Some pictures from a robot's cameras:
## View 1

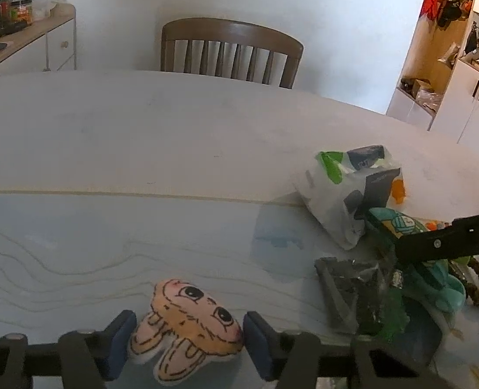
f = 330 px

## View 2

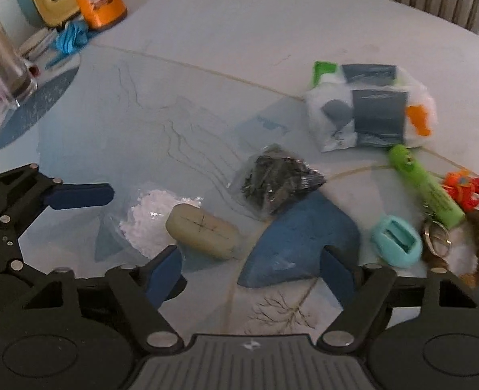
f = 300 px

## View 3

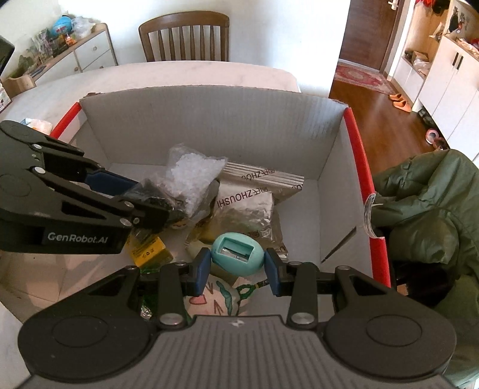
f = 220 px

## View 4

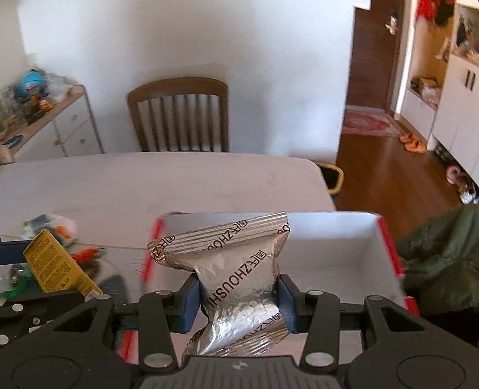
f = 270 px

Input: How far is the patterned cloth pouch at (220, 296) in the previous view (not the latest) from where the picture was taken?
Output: The camera is 15.3 cm from the patterned cloth pouch at (220, 296) in the previous view (not the latest).
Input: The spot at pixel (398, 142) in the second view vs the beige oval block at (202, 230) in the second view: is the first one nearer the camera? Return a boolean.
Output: False
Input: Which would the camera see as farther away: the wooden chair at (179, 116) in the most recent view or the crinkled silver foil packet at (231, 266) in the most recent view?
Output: I think the wooden chair.
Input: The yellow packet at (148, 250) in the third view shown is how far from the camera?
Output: The camera is 17.8 cm from the yellow packet at (148, 250) in the third view shown.
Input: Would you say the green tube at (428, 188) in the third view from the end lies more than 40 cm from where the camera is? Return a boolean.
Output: False
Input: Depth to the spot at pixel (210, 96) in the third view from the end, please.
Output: Depth: 30.3 cm.
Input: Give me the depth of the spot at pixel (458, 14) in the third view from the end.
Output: I'd estimate 65.8 cm.
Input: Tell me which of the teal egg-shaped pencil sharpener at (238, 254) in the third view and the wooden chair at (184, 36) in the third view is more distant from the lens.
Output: I think the wooden chair.
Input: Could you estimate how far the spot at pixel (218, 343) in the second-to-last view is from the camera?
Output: Depth: 4.7 cm.
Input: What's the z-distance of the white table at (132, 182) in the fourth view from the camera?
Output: Approximately 57.5 cm.
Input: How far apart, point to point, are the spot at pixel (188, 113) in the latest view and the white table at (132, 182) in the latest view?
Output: Estimated: 71.7 cm.
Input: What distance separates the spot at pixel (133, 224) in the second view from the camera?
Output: About 21.7 cm from the camera.
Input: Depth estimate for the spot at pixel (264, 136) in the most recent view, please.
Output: Estimated at 136.4 cm.
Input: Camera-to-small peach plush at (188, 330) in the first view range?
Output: Approximately 12.9 cm.
